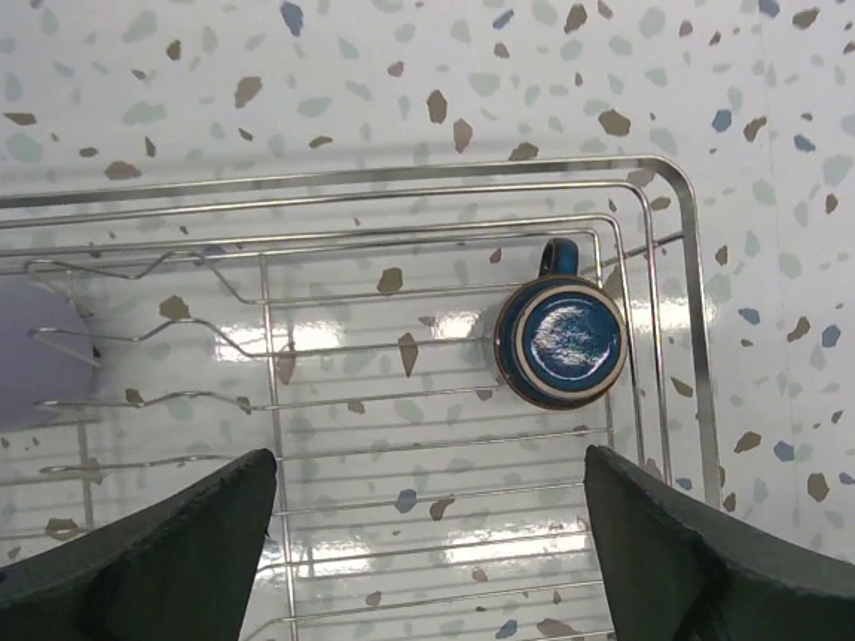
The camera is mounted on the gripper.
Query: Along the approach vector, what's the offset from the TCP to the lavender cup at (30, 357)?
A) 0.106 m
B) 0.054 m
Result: A)
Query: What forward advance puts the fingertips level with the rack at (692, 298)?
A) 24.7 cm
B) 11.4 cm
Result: B)
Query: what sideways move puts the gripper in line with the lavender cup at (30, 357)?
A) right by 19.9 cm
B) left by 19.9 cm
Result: B)
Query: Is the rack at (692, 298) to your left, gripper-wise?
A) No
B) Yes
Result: A)
